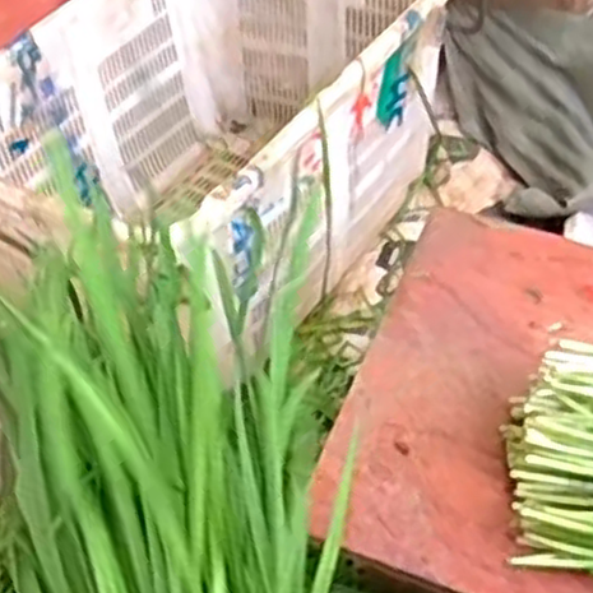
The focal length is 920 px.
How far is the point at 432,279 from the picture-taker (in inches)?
33.59

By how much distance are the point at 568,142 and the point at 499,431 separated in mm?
864

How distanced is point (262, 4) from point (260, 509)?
4.307 ft

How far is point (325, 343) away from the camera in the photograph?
1289 millimetres

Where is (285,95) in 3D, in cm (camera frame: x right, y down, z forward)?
(-2.5, -36.3, 171.1)

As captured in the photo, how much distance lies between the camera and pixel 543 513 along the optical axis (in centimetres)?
65.2

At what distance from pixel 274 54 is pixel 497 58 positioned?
0.373 m

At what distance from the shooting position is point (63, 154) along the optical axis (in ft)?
4.503

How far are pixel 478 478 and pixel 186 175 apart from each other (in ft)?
3.434

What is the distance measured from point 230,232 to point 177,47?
2.135 feet

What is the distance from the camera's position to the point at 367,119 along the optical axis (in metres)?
1.230

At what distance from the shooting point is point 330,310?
1.338 m

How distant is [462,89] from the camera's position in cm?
164.0

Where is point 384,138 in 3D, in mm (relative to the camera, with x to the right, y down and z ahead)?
(117, -215, 1310)

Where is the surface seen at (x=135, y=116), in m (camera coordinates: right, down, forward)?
(-0.267, -0.295, 1.520)

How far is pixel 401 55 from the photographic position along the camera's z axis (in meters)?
1.245

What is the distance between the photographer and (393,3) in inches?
56.68

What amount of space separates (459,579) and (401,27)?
777 millimetres
